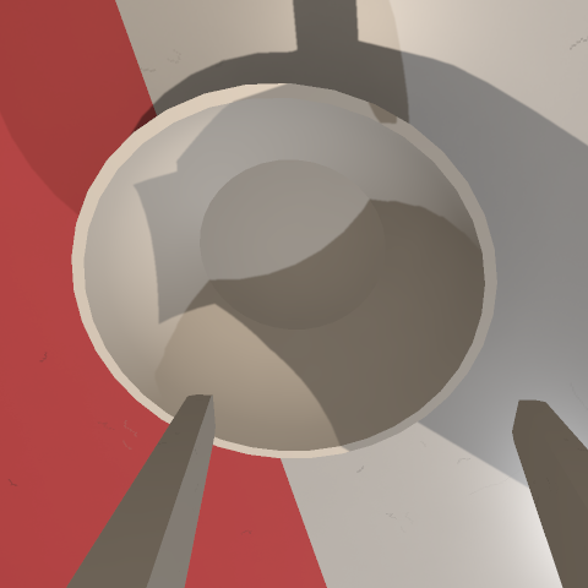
<question>Tell me how the hand must move, in its own frame, to be at the point at (341, 513). A rough figure will do.</question>
<answer>Go 0 inches to the left, 5 inches down and 3 inches forward.</answer>
<question>How far should I advance the hand so its fingertips are level with the bowl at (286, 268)? A rough figure will do.</question>
<answer>Approx. 3 inches.</answer>
<question>Report fingertip-to-point at (349, 330) range. A rough figure will do.</question>
<answer>3 inches from the fingertips.</answer>
<question>Relative to my gripper, is the bowl on the left or the right?</question>
<answer>Left, as far as I can tell.</answer>
